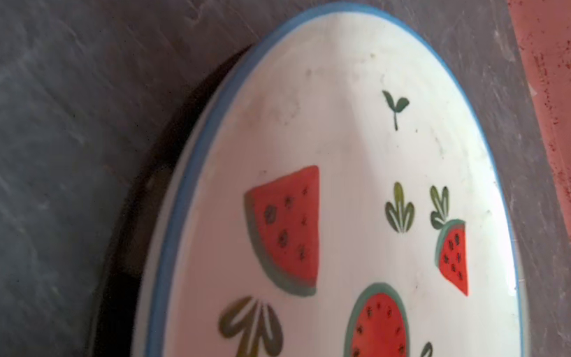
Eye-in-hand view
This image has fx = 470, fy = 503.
Comparing point (430, 12) with point (392, 315), the object at greater depth is point (430, 12).
The z-distance from the camera to point (463, 184) is 20.9 cm.
The camera is separated from point (244, 230) by 12.5 cm.
Checking point (518, 100) against point (375, 252), the farther from the camera turns out to be point (518, 100).
Measured point to point, point (518, 100) and point (392, 315) are 25.6 cm apart.
